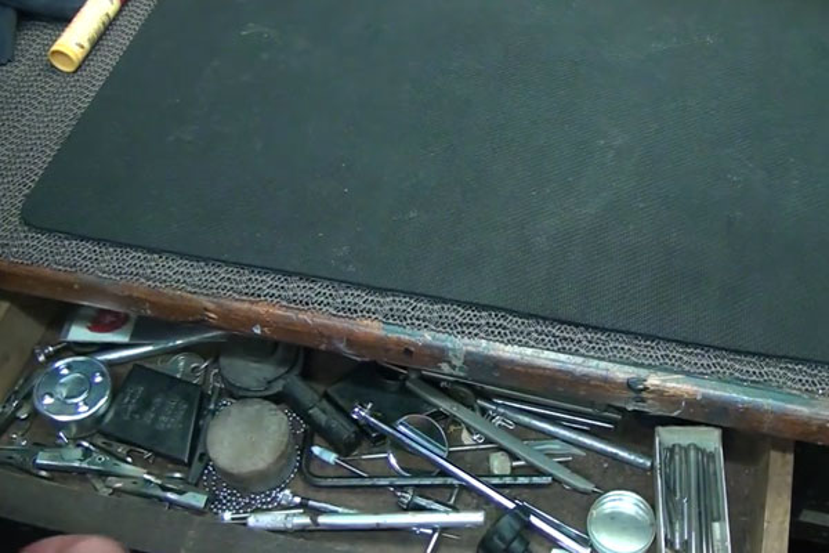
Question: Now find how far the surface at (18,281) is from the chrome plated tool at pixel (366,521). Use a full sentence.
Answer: The 3D distance between the chrome plated tool at pixel (366,521) and the surface at (18,281) comes to 22.3 cm.

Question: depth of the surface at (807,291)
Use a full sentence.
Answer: The picture puts the surface at (807,291) at a depth of 67.8 cm.

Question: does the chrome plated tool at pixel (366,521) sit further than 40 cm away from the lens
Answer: yes

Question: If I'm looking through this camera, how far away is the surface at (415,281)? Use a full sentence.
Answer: The camera is separated from the surface at (415,281) by 69.3 cm.

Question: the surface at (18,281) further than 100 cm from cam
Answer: no

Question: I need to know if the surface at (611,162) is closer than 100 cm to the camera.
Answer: yes

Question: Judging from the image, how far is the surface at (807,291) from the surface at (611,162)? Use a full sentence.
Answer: distance from the surface at (807,291) to the surface at (611,162) is roughly 11.9 cm

